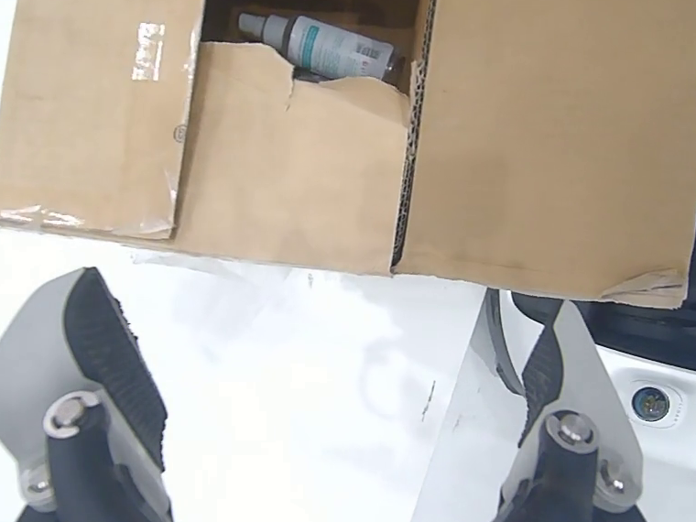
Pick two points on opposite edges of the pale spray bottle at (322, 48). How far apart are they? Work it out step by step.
Real size ≈ 14.5 cm
Endpoints: (238, 21), (398, 74)
Size in the image = sqrt((398 - 238)^2 + (74 - 21)^2) = 169 px
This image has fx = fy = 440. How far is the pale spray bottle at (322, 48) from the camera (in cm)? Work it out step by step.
Depth = focal length * real size / size in the image = 440 * 14.5 / 169 = 37.8 cm
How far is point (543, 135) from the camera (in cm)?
19.1
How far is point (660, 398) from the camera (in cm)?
58.4
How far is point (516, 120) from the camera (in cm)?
19.7
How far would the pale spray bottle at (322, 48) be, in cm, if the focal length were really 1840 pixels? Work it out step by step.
Depth = focal length * real size / size in the image = 1840 * 14.5 / 169 = 157.9 cm
